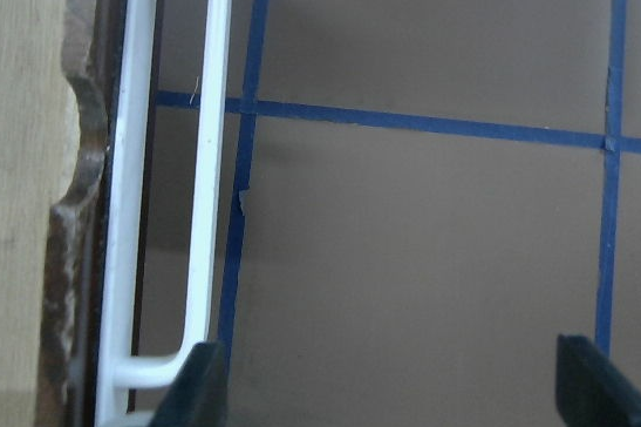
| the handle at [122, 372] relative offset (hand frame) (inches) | left by 3.6, then down by 0.9, then forward by 1.2 |
